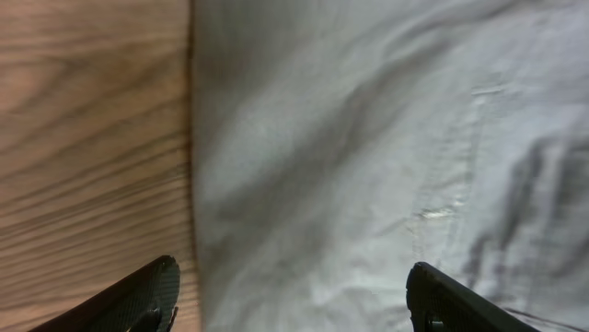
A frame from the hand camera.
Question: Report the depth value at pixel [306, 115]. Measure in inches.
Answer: Estimated at 6.5 inches.

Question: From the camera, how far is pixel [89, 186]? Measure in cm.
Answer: Pixel [89, 186] sits about 15.4 centimeters away.

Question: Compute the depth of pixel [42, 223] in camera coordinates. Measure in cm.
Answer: Close to 15.6 centimeters.

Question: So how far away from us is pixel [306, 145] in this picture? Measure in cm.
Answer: 17.1 centimeters.

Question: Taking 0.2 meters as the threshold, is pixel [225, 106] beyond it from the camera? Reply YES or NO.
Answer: NO.

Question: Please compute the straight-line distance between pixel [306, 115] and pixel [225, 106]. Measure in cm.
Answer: That's roughly 4.4 centimeters.

